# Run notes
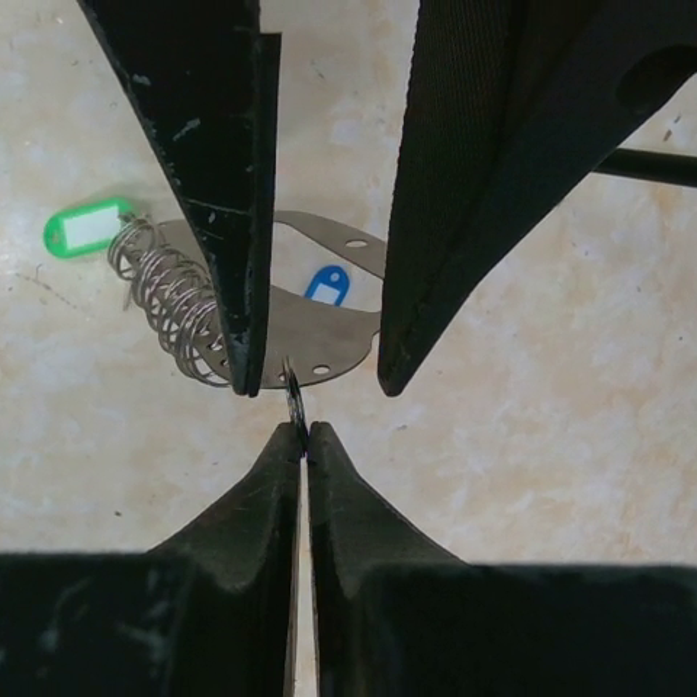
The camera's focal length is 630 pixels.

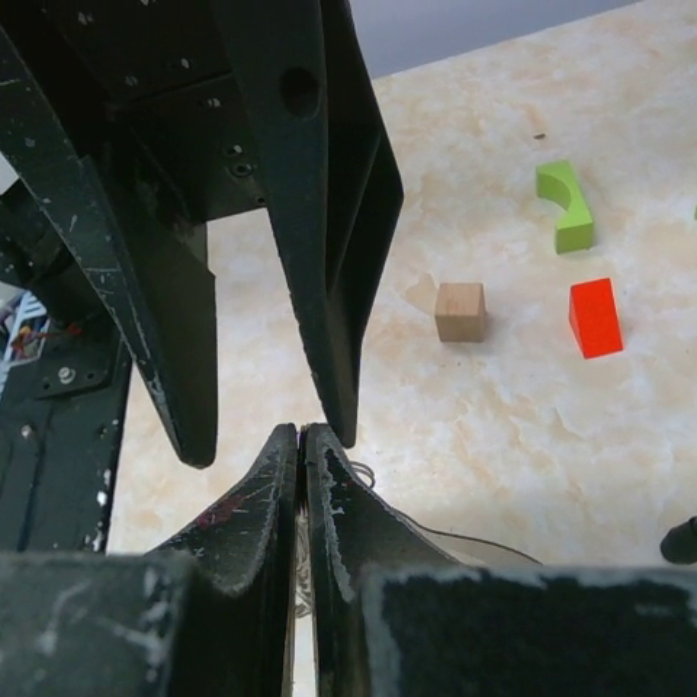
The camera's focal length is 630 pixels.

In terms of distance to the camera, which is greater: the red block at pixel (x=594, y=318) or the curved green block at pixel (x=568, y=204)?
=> The curved green block is the farther one.
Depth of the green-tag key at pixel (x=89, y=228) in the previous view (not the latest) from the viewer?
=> Roughly 309 mm.
